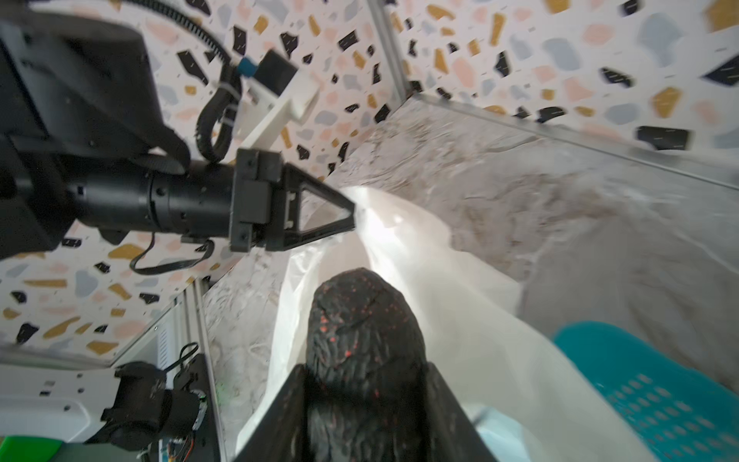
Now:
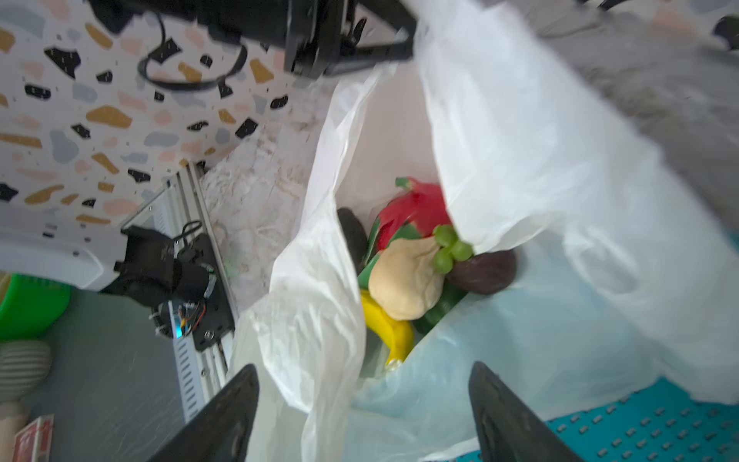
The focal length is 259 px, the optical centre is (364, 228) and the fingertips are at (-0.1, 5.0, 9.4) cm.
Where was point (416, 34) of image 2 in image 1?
[355, 212]
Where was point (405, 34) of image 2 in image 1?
[347, 212]
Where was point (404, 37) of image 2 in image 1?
[346, 215]
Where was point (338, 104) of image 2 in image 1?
[295, 264]
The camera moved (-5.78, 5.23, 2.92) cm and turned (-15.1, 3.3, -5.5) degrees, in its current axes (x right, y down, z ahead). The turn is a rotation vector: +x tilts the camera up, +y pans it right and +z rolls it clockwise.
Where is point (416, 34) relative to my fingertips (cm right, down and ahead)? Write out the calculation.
Match in image 1: (355, 212)
Lens distortion: small, but non-square pixels can throw off triangulation
Depth ≈ 18.6 cm
Right of the camera ≈ 3.8 cm
Down from the camera ≈ -13.1 cm
Offset = (right, down, depth) − fingertips = (3.8, -13.1, 18.6) − (-0.1, 5.0, 9.4) = (3.9, -18.1, 9.2) cm
Between the fingers? no
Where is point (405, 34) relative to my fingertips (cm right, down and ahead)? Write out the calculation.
Match in image 1: (347, 212)
Lens distortion: small, but non-square pixels can throw off triangulation
Depth ≈ 18.8 cm
Right of the camera ≈ 3.0 cm
Down from the camera ≈ -13.2 cm
Offset = (right, down, depth) − fingertips = (3.0, -13.2, 18.8) − (-0.1, 5.0, 9.4) = (3.1, -18.2, 9.4) cm
Between the fingers? no
